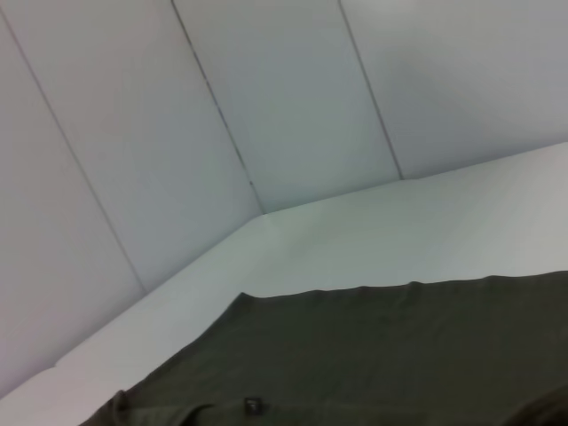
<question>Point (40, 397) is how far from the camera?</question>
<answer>The camera is 74.7 centimeters from point (40, 397).</answer>
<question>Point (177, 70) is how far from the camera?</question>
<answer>The camera is 117.7 centimeters from point (177, 70).</answer>
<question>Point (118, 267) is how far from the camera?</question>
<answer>The camera is 100.4 centimeters from point (118, 267).</answer>
